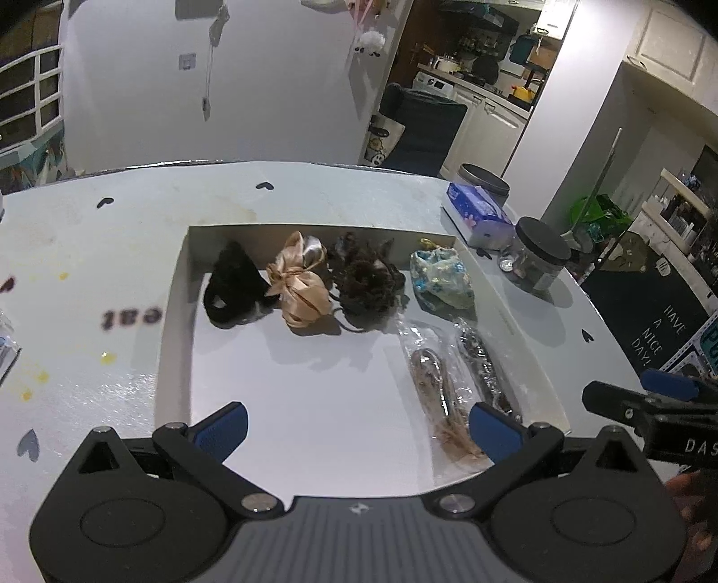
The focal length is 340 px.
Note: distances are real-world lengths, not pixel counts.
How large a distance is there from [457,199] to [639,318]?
127.8 cm

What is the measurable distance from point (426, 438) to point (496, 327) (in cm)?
15.3

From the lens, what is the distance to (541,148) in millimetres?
1455

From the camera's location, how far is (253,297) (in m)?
0.300

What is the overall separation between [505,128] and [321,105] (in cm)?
136.3

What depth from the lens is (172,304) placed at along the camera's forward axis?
240mm

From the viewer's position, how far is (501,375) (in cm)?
31.6

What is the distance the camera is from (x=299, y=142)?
1.058m

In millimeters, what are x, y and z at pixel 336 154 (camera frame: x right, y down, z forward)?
(-80, -653, 1141)

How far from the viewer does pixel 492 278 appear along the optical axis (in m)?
0.452

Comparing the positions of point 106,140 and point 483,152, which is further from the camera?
point 483,152

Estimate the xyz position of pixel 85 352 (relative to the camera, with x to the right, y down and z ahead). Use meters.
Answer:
(-0.250, 0.023, 0.232)

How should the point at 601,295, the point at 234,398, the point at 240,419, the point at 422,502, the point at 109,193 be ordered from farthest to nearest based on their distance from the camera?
the point at 601,295
the point at 109,193
the point at 234,398
the point at 240,419
the point at 422,502

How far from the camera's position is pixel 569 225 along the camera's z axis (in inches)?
63.45

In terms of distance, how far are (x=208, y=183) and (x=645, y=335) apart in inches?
65.47

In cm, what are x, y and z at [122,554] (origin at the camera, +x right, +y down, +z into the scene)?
(-4.1, 3.9, 3.7)

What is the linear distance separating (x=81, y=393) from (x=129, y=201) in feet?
1.024

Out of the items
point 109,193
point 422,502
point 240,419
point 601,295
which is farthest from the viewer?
point 601,295

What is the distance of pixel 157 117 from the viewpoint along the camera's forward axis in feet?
2.637

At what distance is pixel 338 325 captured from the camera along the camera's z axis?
12.68 inches

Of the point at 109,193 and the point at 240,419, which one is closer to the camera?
the point at 240,419

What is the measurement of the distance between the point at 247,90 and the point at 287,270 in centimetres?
93.8
